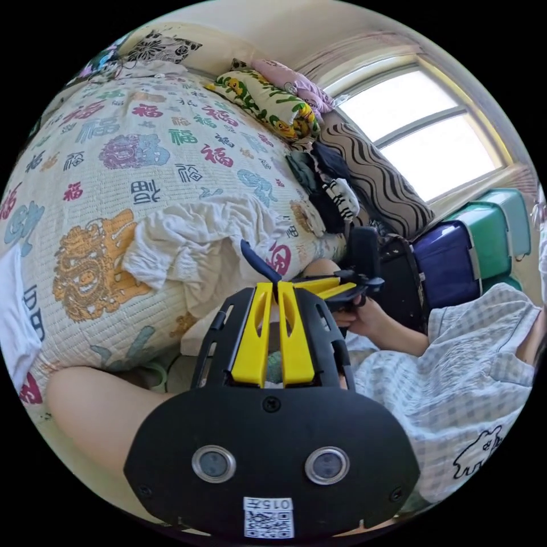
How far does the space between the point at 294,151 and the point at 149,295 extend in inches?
47.01

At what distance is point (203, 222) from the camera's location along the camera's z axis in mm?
355

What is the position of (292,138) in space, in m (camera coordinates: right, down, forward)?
(0.157, -1.303, 1.134)

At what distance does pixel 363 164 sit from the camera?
955 millimetres

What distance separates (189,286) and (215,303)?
0.066 meters

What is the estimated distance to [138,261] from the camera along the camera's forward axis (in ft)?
0.766

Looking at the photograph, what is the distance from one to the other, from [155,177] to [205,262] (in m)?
0.276

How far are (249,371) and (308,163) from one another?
1.215 meters

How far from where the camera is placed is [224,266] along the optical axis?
0.359 meters

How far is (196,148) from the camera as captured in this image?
0.406m

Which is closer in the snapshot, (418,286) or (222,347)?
(222,347)

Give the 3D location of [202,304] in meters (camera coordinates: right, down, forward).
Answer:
(-0.150, 0.052, 0.309)

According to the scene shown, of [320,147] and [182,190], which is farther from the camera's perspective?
[320,147]

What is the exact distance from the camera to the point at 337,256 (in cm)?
101.1

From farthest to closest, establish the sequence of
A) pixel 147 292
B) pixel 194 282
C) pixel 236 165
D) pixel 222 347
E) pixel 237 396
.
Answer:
pixel 236 165
pixel 194 282
pixel 147 292
pixel 222 347
pixel 237 396

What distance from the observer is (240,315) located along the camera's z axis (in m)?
0.089

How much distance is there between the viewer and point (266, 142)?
0.850 meters

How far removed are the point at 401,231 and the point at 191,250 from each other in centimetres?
131.6

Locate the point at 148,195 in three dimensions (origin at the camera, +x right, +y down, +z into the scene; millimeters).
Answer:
(-296, -196, 272)

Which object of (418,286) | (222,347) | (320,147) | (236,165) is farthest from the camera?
(320,147)

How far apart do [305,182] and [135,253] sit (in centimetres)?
100.1

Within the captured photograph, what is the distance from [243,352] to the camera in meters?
0.070

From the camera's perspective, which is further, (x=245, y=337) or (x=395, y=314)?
(x=395, y=314)
